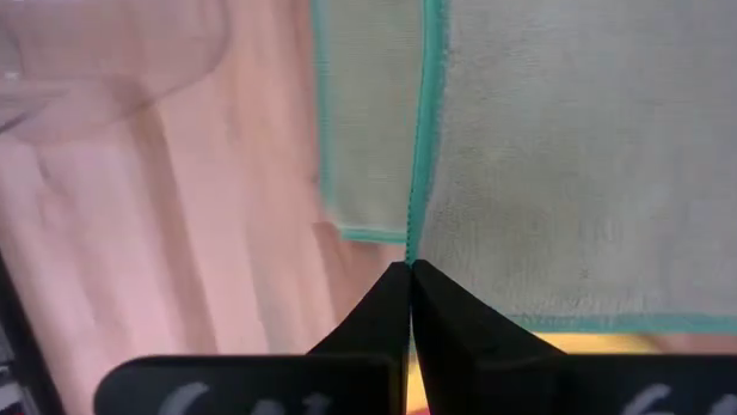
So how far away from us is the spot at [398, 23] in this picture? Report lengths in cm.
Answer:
16.0
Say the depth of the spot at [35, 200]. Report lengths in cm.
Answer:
29.0
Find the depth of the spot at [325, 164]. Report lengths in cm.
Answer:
19.3
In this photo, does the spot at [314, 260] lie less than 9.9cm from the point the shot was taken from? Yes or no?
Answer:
No.
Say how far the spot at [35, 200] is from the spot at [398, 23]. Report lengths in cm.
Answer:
30.2
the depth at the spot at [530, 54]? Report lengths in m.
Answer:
0.145
